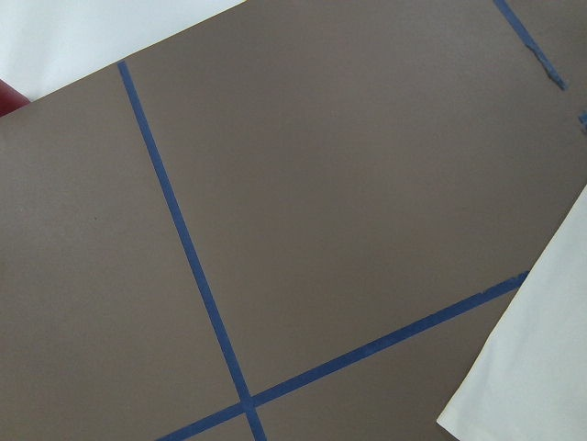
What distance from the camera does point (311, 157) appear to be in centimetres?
43.5

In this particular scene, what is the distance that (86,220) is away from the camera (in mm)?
449

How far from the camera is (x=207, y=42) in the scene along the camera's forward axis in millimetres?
483

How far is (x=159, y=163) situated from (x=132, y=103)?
3.23 inches

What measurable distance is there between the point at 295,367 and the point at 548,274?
240 mm

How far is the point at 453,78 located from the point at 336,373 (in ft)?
1.028

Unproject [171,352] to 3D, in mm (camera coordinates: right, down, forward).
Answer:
(-117, 123, 405)

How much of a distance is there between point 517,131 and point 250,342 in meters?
0.326

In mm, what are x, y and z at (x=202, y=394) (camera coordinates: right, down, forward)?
(-84, 158, 392)

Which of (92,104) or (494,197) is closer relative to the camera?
(494,197)

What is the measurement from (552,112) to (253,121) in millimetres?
297

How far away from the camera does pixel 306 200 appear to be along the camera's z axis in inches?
16.72

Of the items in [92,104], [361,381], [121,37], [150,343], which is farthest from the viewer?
[121,37]

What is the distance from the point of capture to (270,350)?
15.52 inches

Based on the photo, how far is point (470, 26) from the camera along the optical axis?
1.468 ft

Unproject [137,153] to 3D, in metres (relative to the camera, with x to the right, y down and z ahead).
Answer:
(-0.169, -0.075, 0.461)

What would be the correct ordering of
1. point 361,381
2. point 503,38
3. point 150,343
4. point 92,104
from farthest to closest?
point 92,104 → point 503,38 → point 150,343 → point 361,381

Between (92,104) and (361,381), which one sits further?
(92,104)

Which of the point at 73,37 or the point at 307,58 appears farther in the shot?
the point at 73,37

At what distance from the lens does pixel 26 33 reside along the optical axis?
25.69 inches

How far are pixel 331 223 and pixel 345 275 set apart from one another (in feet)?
0.169

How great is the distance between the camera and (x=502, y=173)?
40.6 centimetres

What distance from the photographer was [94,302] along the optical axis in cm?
42.7
